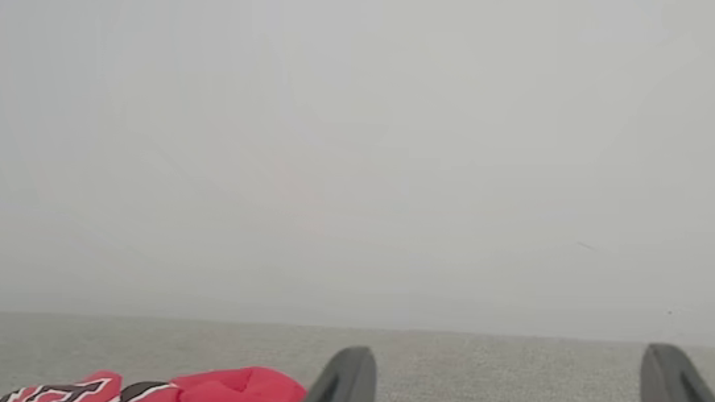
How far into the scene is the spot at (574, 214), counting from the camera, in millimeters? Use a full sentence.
Seen from the camera, the spot at (574, 214) lies at a depth of 598 millimeters.
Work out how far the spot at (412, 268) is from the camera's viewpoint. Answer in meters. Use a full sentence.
The depth of the spot at (412, 268) is 0.653 meters.
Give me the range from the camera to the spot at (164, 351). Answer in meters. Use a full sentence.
The spot at (164, 351) appears at a camera distance of 0.491 meters.
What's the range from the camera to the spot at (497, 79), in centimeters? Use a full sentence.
The spot at (497, 79) sits 58.3 centimeters from the camera.
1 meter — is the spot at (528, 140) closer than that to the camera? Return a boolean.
True
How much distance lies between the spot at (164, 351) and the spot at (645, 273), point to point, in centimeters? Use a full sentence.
The spot at (164, 351) and the spot at (645, 273) sit about 42.5 centimeters from each other.
